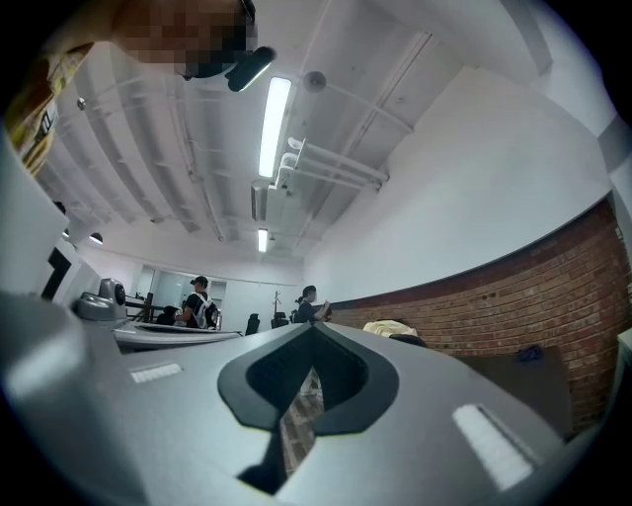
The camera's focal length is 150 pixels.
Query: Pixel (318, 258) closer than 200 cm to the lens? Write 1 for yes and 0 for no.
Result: 0
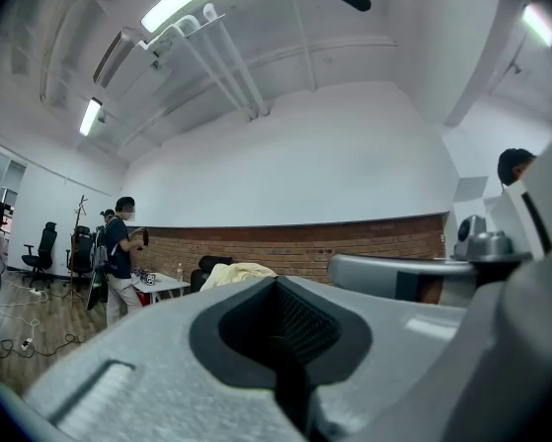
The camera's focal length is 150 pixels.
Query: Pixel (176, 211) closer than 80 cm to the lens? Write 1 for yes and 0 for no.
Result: 0
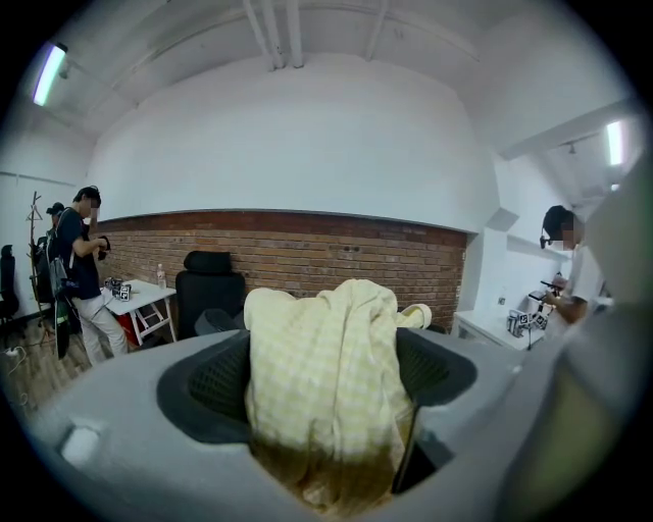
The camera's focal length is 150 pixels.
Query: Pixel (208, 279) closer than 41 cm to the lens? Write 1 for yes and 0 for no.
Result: 0
